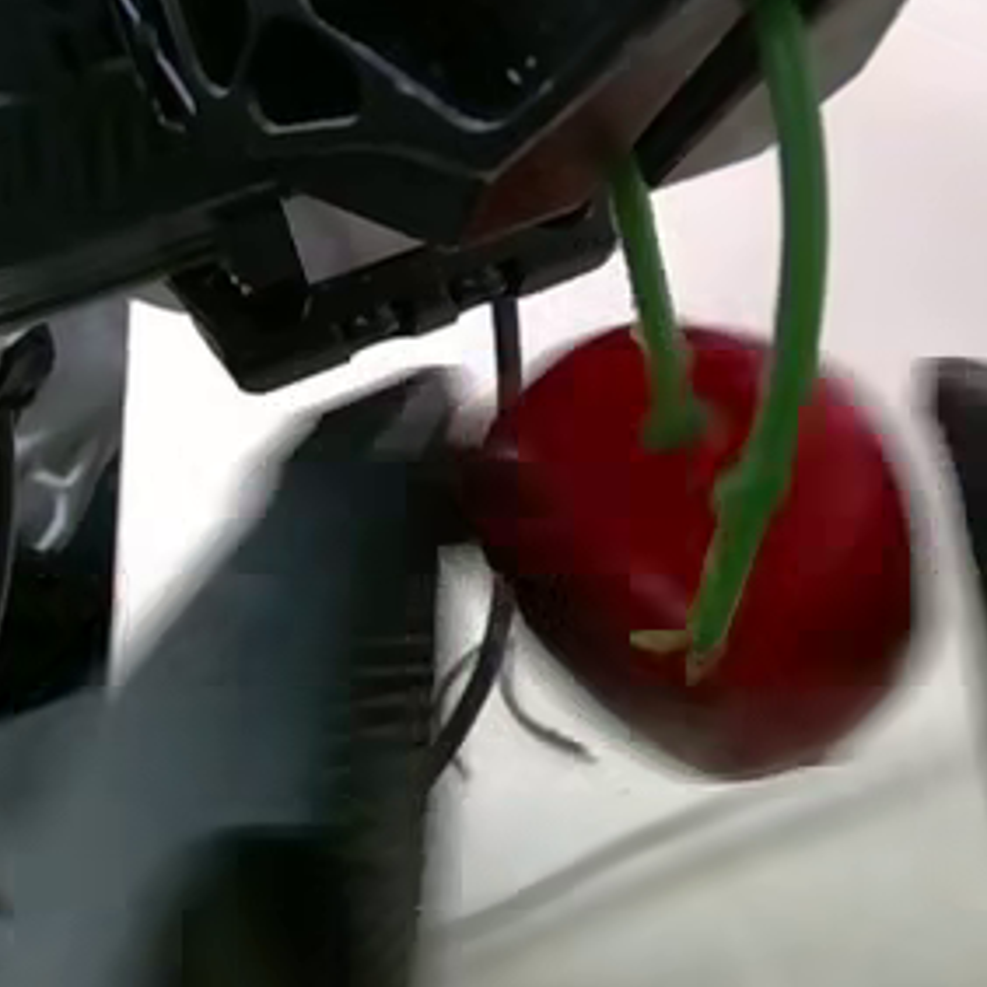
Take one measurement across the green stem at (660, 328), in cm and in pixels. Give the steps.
Actual size ≈ 1.6 cm
Endpoints: (638, 168), (678, 449)
Size in the image = √((678 - 638)² + (449 - 168)²) = 284 px
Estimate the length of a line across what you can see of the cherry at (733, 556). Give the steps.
Actual size ≈ 2.8 cm
Endpoints: (549, 372), (878, 701)
Size in the image = √((878 - 549)² + (701 - 372)²) = 465 px
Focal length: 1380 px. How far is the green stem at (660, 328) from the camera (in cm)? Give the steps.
Distance = focal length × actual size / size in the image = 1380 × 1.6 / 284 = 7.8 cm
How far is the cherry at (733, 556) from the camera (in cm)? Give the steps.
Distance = focal length × actual size / size in the image = 1380 × 2.8 / 465 = 8.3 cm
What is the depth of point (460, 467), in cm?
8.4
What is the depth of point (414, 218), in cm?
7.4
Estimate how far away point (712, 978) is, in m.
0.273
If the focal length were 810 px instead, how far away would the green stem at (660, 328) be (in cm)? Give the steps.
Distance = focal length × actual size / size in the image = 810 × 1.6 / 284 = 4.6 cm
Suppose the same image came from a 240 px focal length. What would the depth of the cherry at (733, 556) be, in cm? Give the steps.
Distance = focal length × actual size / size in the image = 240 × 2.8 / 465 = 1.4 cm
